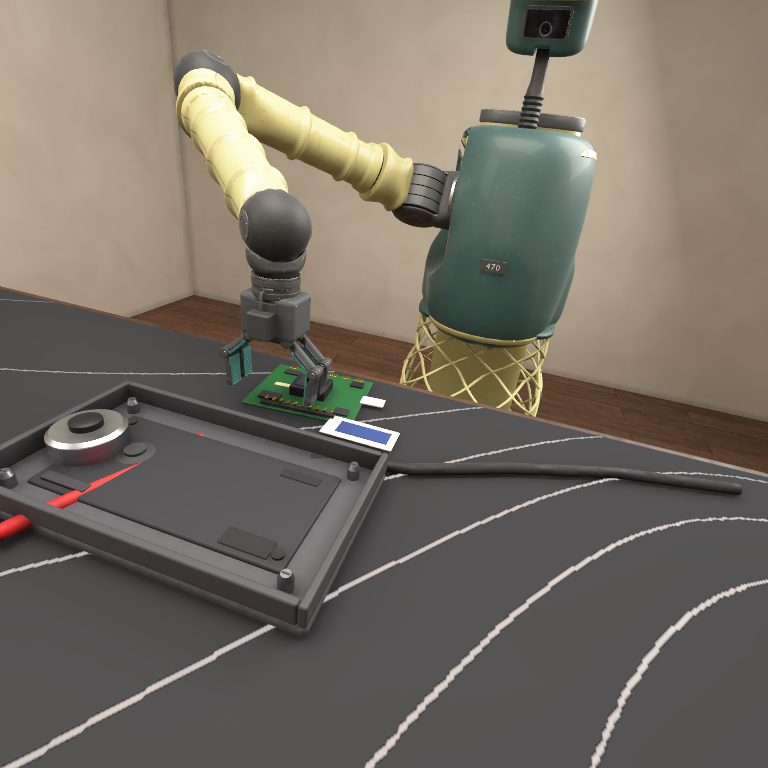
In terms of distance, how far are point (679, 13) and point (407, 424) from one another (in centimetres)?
243.2

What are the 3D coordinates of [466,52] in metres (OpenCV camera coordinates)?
(0.414, -1.664, 2.201)

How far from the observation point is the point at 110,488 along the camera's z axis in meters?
0.48

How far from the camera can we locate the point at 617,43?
6.622ft

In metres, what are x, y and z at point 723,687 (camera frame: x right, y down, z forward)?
(0.292, 0.261, 0.377)

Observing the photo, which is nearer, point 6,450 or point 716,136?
point 6,450

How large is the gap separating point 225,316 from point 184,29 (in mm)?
1666

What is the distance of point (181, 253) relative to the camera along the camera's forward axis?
3.10 m

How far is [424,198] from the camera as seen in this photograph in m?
1.05

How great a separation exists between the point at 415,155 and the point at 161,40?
1635 mm

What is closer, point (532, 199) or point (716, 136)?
point (532, 199)

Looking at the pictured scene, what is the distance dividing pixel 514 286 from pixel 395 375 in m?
1.49

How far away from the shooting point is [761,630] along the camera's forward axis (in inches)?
17.00

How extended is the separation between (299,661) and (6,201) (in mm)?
2539

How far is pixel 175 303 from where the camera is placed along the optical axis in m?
3.11

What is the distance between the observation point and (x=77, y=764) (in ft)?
0.94

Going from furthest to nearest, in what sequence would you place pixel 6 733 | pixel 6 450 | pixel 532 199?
pixel 532 199 → pixel 6 450 → pixel 6 733

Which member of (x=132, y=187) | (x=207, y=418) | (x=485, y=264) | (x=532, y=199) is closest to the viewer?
(x=207, y=418)

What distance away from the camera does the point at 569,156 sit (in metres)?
0.93

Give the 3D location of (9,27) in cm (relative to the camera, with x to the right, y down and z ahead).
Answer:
(-157.5, -150.0, 184.4)

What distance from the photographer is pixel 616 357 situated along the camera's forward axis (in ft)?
8.50

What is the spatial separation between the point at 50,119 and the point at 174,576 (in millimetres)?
2614

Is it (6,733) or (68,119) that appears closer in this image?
(6,733)
